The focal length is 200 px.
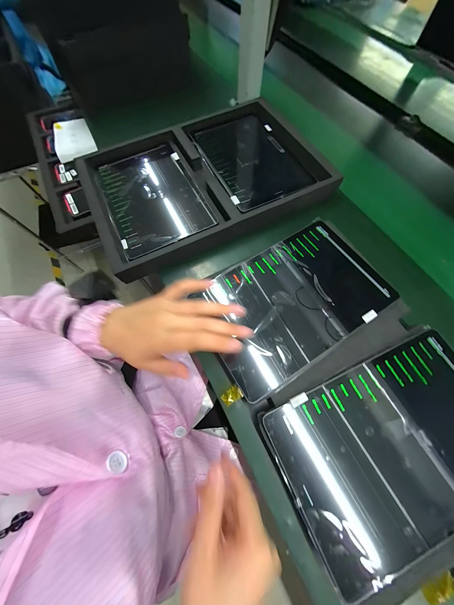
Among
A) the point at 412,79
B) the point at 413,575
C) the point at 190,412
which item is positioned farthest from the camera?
the point at 412,79

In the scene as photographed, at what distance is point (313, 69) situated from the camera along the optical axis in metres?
0.612

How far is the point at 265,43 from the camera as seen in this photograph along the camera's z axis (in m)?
0.440

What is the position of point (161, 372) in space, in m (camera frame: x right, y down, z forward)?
(-0.067, 0.072, 0.205)

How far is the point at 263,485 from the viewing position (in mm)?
235

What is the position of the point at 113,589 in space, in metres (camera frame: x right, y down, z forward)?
(-0.079, 0.199, 0.138)

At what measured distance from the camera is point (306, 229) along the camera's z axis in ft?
1.072

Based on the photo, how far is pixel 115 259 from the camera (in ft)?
1.036

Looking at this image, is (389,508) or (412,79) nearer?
(389,508)

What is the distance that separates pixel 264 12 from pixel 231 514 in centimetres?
82.8

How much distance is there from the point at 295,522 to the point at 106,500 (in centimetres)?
20.5

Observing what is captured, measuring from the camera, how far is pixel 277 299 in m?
0.280

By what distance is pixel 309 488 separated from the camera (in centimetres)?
20.7

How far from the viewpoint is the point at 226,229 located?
1.085 feet

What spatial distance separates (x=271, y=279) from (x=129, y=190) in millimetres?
318

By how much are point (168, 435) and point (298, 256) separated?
1.106 feet

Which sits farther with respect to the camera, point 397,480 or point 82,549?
point 397,480

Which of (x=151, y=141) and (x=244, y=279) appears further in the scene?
(x=151, y=141)

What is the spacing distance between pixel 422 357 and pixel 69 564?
1.248 feet

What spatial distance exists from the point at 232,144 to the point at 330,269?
1.603 feet

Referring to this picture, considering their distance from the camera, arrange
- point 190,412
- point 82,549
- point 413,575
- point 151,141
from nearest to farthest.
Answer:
point 82,549 < point 413,575 < point 190,412 < point 151,141

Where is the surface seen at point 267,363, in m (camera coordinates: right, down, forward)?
(0.051, 0.076, 0.248)

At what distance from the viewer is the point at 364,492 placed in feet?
0.673
